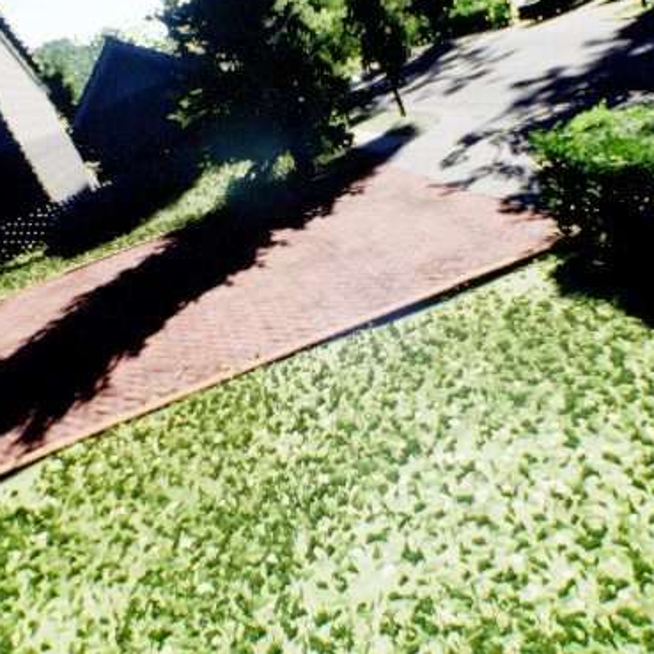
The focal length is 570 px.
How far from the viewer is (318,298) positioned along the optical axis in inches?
373

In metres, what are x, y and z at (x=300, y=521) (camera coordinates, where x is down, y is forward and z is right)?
(1.64, 5.30, -0.24)

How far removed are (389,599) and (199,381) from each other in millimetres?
4486

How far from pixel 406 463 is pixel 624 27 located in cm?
2180

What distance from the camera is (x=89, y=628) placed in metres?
4.78

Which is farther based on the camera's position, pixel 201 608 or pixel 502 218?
pixel 502 218

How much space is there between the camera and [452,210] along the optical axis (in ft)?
37.8

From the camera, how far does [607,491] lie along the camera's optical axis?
185 inches

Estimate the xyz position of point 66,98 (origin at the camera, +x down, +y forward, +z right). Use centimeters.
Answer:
(-1838, 4228, -2097)

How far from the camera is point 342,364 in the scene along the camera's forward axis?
7261 mm

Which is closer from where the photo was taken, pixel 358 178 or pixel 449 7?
pixel 358 178

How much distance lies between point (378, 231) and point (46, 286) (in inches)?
386

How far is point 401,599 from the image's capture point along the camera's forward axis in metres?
4.42

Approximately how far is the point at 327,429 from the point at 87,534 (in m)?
2.55

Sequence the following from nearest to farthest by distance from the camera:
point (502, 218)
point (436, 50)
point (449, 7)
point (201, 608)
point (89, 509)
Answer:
point (201, 608)
point (89, 509)
point (502, 218)
point (436, 50)
point (449, 7)

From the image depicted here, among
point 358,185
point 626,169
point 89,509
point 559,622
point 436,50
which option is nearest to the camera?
point 559,622

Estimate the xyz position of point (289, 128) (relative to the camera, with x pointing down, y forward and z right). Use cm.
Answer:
(-600, 1628, -112)

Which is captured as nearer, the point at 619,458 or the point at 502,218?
the point at 619,458

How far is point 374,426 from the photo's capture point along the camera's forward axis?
614 cm

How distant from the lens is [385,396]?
21.2ft

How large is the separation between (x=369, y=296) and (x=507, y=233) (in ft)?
9.10

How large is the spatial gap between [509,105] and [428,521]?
1544 centimetres

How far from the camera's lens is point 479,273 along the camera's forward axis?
8517 mm
